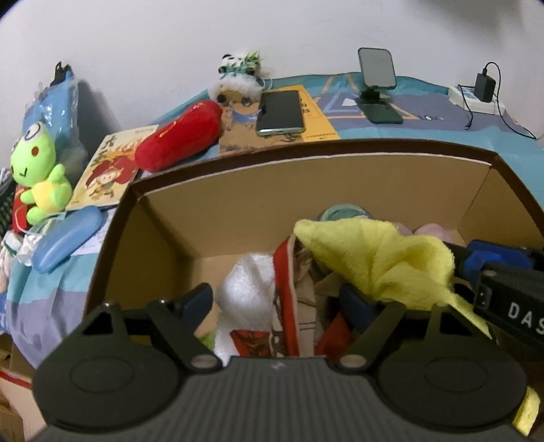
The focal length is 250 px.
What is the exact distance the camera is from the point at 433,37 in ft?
1.244

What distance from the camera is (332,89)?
491 millimetres

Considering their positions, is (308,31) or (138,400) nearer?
(138,400)

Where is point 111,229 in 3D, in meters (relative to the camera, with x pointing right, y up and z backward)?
(-0.110, -0.002, -0.138)

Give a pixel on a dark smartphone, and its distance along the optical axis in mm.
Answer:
(281, 112), 397 mm

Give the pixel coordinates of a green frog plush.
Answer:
(37, 170)

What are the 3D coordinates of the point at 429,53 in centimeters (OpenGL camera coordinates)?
(35.0, 40.7, -41.3)

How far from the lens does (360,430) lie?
35 millimetres

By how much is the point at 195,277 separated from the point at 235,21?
466 mm

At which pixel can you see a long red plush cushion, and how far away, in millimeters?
(180, 136), 342 millimeters

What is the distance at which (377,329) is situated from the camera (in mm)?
75

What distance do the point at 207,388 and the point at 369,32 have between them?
0.598m

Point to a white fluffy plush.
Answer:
[247, 282]

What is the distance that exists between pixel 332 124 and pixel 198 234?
297 mm

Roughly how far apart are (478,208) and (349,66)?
42.8 centimetres

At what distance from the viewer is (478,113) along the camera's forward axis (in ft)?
1.371

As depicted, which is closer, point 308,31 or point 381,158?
point 381,158

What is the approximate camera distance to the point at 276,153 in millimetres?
175

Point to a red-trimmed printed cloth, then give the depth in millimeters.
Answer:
[289,292], 123 millimeters

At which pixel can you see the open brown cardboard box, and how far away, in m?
[306,160], 0.178 m

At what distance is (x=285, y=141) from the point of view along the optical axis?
35.1 centimetres

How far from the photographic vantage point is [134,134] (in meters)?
0.418
